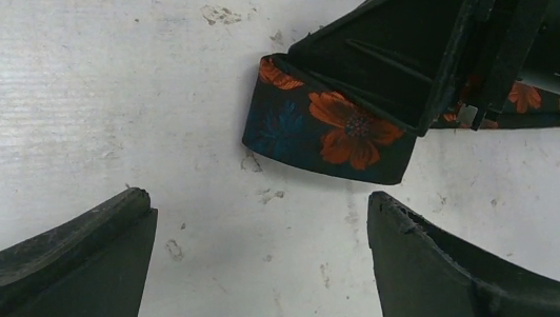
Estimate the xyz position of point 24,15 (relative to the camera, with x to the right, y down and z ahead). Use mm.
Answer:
(-111, -62, 193)

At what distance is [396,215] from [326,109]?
108 mm

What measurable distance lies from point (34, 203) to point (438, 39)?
183mm

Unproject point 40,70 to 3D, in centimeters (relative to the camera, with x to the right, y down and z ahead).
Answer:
(-10.5, -3.9, 19.5)

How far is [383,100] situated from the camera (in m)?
0.210

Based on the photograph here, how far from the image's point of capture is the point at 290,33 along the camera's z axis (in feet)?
0.858

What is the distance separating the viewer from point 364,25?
201 mm

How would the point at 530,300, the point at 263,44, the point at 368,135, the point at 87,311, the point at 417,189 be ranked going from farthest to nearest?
the point at 417,189
the point at 263,44
the point at 368,135
the point at 87,311
the point at 530,300

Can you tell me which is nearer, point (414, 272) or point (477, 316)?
point (477, 316)

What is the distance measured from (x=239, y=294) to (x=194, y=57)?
124mm

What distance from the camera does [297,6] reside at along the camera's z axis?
0.870ft

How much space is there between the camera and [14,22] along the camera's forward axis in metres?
0.191

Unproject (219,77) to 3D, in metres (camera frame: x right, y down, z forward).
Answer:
(-0.032, -0.043, 0.238)

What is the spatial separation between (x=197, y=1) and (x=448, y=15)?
0.125m

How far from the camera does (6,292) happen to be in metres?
0.070

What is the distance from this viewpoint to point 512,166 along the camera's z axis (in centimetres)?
35.7

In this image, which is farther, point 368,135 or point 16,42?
point 368,135

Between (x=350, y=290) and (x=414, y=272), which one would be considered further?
(x=350, y=290)

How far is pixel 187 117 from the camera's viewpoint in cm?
22.8

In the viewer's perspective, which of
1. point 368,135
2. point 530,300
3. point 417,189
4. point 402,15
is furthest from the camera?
point 417,189

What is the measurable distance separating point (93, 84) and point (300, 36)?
120mm

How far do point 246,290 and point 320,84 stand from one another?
0.366 feet

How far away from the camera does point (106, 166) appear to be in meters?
0.207
